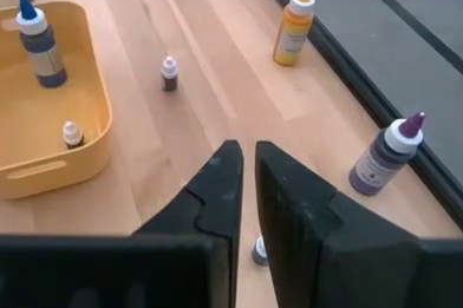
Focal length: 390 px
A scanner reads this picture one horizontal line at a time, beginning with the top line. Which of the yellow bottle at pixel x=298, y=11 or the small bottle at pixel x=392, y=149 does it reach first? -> the yellow bottle
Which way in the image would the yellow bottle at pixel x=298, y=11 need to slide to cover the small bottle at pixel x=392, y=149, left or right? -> right
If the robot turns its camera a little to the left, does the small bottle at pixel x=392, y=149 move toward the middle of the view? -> no
